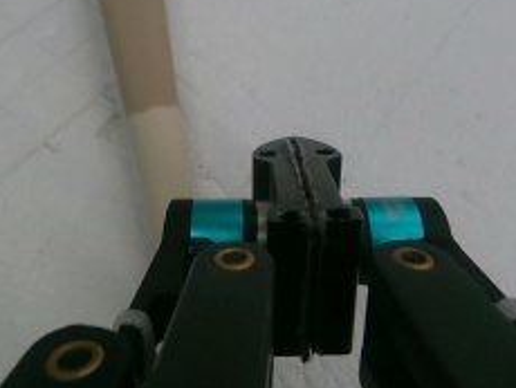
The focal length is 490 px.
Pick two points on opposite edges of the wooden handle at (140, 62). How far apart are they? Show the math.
Actual span ≈ 1.8 cm
Edges: (116, 67), (171, 56)
Span in the image = sqrt((171 - 116)^2 + (67 - 56)^2) = 56 px
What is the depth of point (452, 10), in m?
0.190
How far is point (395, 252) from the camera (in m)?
0.067
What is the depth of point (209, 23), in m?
0.174
